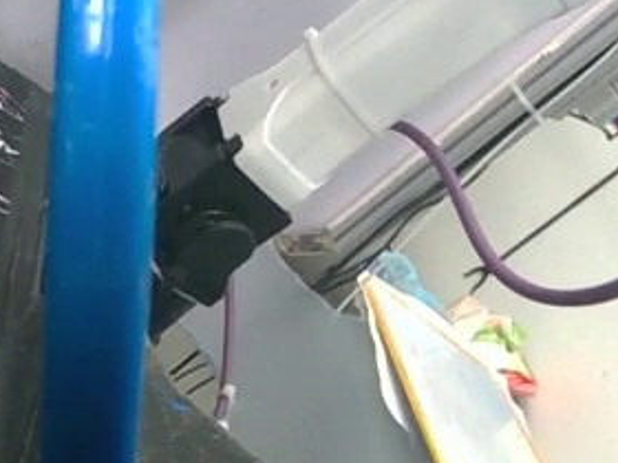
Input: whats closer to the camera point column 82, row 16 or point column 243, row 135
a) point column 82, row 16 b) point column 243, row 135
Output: a)
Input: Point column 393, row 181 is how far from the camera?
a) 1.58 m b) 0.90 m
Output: b)
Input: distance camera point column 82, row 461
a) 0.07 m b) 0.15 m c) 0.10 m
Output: a)
